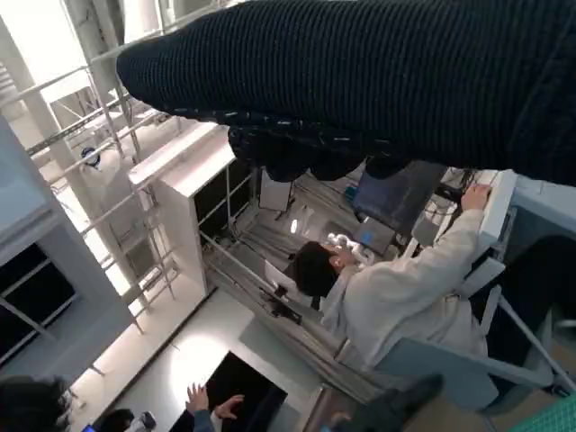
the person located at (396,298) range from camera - 101 centimetres
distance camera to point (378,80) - 7 centimetres
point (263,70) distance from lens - 7 centimetres
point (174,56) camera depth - 8 centimetres
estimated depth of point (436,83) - 6 centimetres
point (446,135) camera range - 7 centimetres
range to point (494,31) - 6 centimetres
